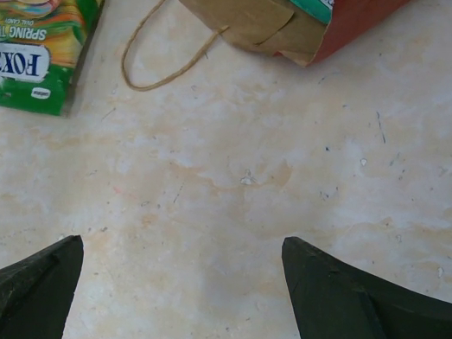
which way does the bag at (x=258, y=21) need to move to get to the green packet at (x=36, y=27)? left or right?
left
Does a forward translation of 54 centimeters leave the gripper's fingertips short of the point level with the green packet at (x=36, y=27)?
no
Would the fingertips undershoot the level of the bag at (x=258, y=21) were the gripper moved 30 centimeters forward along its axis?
no
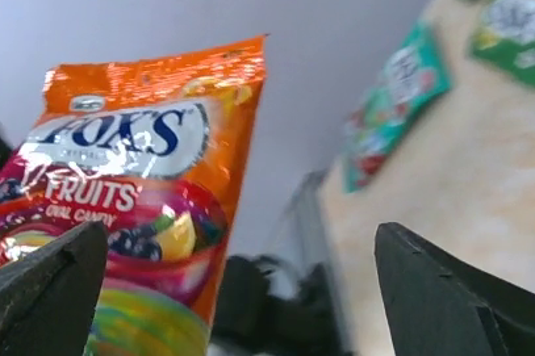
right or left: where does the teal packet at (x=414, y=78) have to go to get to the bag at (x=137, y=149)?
left
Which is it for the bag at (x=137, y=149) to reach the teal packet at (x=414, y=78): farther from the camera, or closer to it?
farther
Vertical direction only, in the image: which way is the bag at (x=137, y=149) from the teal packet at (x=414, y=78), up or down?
down
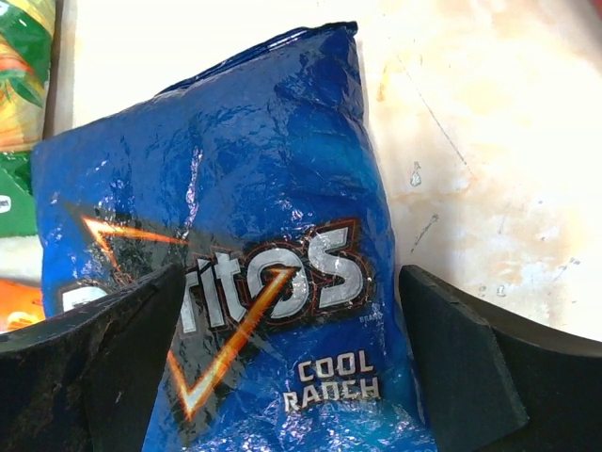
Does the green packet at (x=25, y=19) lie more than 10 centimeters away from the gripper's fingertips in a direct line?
yes
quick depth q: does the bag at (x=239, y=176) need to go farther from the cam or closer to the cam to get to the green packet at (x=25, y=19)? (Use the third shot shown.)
farther
